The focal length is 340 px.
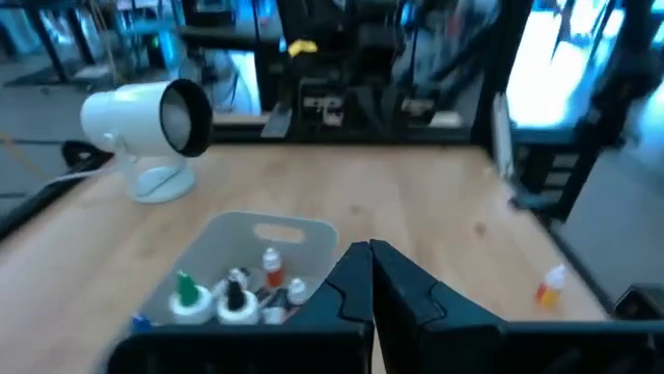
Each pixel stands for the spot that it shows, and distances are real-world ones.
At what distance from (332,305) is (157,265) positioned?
0.416m

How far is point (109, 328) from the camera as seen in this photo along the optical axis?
0.339 m

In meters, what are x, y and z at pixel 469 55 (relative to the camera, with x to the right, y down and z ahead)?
(0.245, -0.246, 0.608)

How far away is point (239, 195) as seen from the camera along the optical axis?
1.767 ft

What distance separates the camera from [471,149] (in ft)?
2.246

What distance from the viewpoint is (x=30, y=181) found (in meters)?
2.131

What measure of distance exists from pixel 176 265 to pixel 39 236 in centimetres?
30.1

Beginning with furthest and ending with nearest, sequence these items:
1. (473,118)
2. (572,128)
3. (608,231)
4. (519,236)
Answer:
(608,231), (572,128), (473,118), (519,236)

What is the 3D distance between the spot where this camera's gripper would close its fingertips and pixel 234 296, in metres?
0.163

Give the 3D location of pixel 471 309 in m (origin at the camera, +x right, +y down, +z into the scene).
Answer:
(0.025, 0.022, 0.062)

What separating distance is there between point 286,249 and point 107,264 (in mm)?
235

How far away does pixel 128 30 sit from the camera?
3.831 metres

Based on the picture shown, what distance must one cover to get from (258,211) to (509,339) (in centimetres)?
49.0

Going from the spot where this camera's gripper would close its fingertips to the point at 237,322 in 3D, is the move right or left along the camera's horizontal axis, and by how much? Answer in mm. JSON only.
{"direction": "left", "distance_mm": 79}

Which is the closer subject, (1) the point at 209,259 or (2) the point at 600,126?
(1) the point at 209,259

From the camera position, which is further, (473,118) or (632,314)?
(473,118)

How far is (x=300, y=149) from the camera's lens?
683 mm

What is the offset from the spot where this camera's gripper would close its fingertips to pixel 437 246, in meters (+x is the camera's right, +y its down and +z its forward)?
(0.124, 0.054, 0.331)

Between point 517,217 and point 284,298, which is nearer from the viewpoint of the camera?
point 284,298

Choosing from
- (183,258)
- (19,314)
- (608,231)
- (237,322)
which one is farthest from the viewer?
(608,231)

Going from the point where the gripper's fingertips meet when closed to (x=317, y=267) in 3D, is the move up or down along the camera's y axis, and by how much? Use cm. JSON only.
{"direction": "down", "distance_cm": 6.6}

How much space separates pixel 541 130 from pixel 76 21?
4585mm

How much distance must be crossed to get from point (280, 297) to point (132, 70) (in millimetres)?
4665

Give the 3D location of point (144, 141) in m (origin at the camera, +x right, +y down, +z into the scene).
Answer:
(-0.255, -0.066, 0.448)

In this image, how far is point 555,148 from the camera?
0.687m

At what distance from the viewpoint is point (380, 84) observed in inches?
16.53

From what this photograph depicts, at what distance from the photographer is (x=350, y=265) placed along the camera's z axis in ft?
0.276
